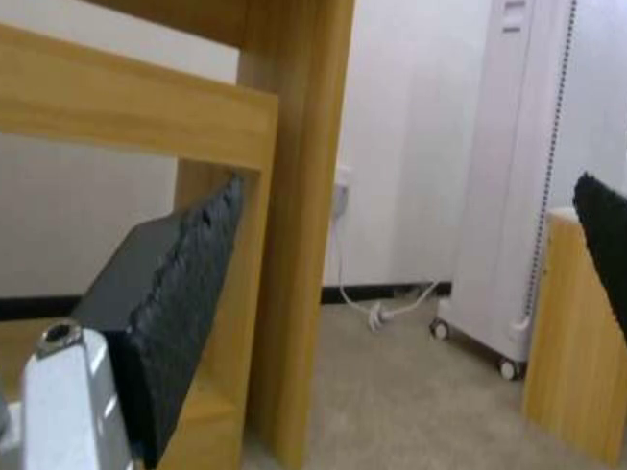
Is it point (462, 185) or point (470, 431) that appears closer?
point (470, 431)

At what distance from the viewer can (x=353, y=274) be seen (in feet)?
5.766

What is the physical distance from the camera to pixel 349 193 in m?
1.692

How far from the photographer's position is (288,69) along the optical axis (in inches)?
34.56

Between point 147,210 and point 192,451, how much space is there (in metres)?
0.654

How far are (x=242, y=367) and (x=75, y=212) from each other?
640mm

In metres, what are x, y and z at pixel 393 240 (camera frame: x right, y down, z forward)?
(0.322, 0.016, 1.834)

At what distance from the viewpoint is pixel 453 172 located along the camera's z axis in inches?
77.95

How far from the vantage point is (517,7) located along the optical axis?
1.357m

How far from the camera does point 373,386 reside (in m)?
1.194

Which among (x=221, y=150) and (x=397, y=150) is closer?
(x=221, y=150)

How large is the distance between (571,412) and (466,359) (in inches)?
15.98

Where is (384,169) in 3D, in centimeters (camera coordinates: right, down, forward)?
(27.6, -18.8, 175.7)

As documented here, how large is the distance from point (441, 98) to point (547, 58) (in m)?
0.618

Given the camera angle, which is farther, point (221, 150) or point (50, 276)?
point (50, 276)

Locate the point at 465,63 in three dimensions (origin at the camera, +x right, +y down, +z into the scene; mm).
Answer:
(654, -552, 1917)

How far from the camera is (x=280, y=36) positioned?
2.981 feet

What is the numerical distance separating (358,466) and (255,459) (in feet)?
0.628

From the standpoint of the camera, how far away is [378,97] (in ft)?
5.567

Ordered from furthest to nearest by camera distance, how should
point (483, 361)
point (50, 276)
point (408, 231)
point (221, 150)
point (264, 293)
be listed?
point (408, 231)
point (483, 361)
point (50, 276)
point (264, 293)
point (221, 150)

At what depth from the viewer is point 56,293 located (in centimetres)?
121.8

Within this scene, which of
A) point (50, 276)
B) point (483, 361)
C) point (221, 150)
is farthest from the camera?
point (483, 361)

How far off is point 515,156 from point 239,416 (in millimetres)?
1015
